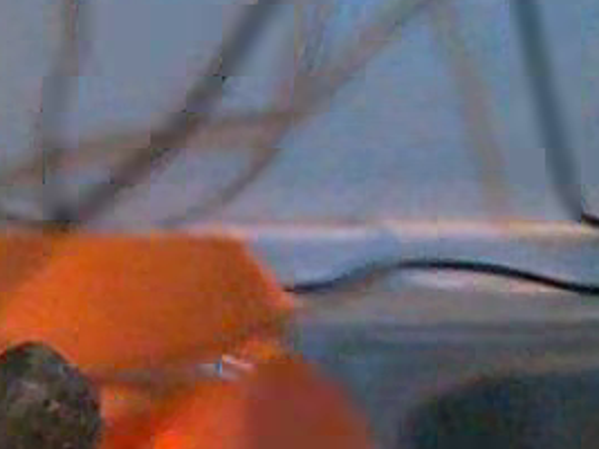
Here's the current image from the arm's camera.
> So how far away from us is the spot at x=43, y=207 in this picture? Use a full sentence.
Along the camera's viewing axis, the spot at x=43, y=207 is 46.1 centimetres out.
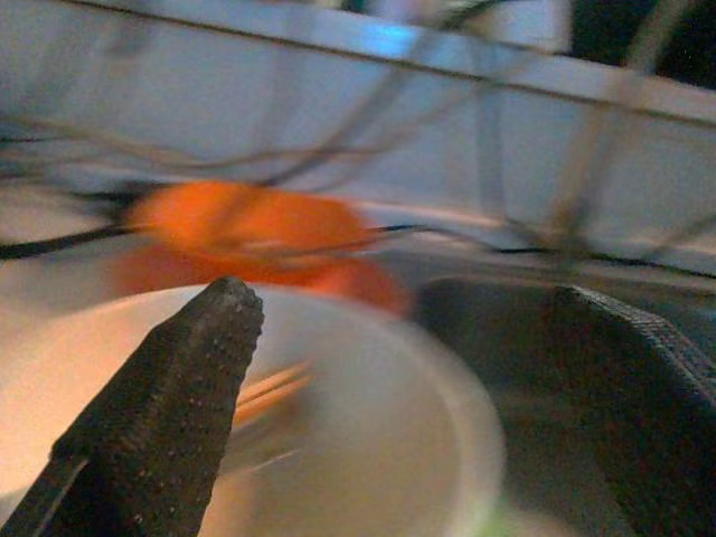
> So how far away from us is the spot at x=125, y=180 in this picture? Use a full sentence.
Along the camera's viewing axis, the spot at x=125, y=180 is 48.9 centimetres out.
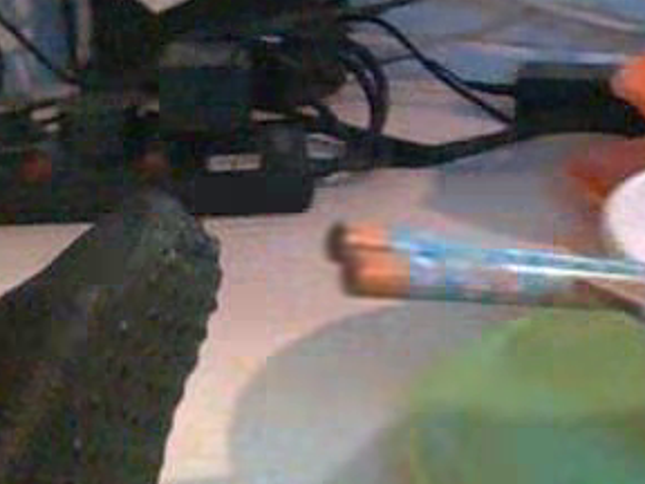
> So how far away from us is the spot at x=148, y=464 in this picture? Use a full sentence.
Along the camera's viewing axis, the spot at x=148, y=464 is 8.7 centimetres out.
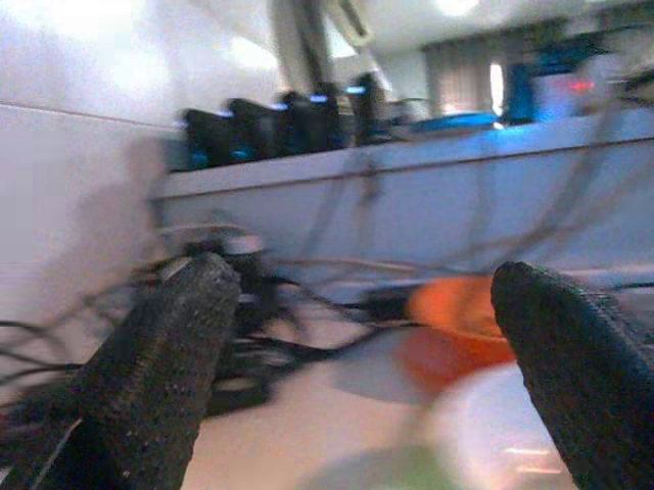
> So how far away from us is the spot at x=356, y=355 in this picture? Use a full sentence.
Along the camera's viewing axis, the spot at x=356, y=355 is 45.3 centimetres out.
